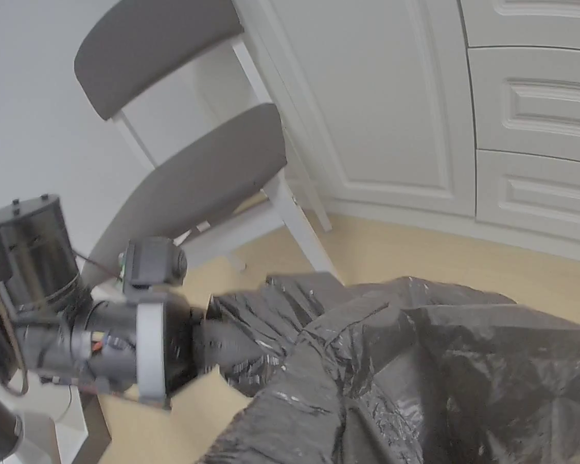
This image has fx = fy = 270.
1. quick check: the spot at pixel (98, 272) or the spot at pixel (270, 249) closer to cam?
The spot at pixel (98, 272).
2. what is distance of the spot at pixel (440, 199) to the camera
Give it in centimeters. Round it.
56cm.
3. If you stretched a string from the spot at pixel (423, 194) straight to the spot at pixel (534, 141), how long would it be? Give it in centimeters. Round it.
28cm.
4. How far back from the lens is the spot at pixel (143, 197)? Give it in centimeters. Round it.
48cm.
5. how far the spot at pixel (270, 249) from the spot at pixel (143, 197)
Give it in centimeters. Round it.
52cm.
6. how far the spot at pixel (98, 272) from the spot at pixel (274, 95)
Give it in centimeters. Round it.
55cm.
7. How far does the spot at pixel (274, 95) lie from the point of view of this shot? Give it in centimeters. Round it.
64cm.
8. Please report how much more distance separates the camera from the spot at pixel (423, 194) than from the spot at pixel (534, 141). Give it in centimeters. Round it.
26cm.
